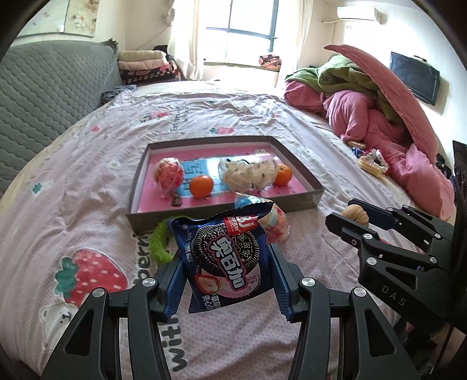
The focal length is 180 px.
[request] Width of the orange at (201, 185) please. Answer in a sentence.
[reply] From the image, the width of the orange at (201, 185) is estimated at 0.036 m.
[request] So how far away from us is the cookie packet at (224, 250) in this picture? Answer in a sentence.
[reply] Seen from the camera, the cookie packet at (224, 250) lies at a depth of 0.100 m.
[request] What distance is the orange at (201, 185) from the camera at? Answer in a sentence.
[reply] The scene depth at the orange at (201, 185) is 0.267 m.
[request] Depth of the red egg-shaped toy at (169, 173) from the viewer? Answer in a sentence.
[reply] Looking through the camera, the red egg-shaped toy at (169, 173) is about 0.258 m away.
